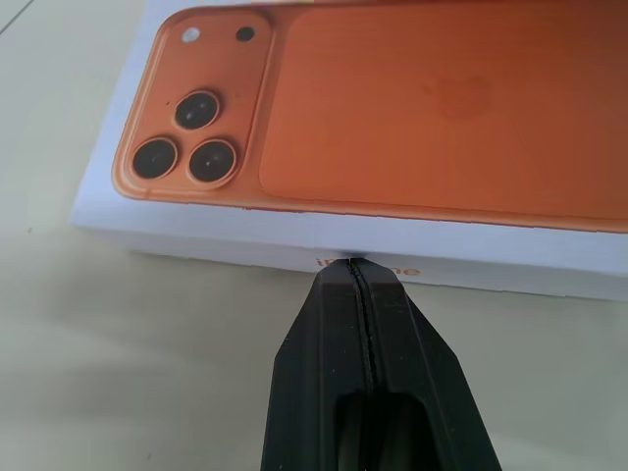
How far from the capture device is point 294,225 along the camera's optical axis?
0.307ft

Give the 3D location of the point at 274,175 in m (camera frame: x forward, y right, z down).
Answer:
(0.100, -0.010, -0.016)

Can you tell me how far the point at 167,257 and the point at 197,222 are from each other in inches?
1.62

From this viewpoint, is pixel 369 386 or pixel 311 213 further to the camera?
pixel 311 213

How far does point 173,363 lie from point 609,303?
137mm

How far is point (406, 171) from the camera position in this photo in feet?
0.309

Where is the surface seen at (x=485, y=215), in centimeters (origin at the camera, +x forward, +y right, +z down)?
(8.8, 3.9, -0.5)

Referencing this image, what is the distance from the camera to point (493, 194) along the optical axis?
89 mm

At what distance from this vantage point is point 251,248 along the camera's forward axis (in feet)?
0.327

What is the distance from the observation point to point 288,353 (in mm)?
64

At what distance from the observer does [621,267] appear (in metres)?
0.079

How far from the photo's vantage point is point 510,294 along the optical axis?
0.116m

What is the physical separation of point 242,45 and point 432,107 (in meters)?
0.059

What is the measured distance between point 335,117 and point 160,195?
5.2 cm

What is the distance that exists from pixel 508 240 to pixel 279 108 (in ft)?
0.223

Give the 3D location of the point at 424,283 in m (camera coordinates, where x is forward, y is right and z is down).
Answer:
(0.104, 0.030, 0.012)

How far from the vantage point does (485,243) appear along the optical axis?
8.5cm

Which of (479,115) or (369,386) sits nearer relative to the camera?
(369,386)

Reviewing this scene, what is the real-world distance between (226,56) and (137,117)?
0.032 meters

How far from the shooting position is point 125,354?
12.5 cm
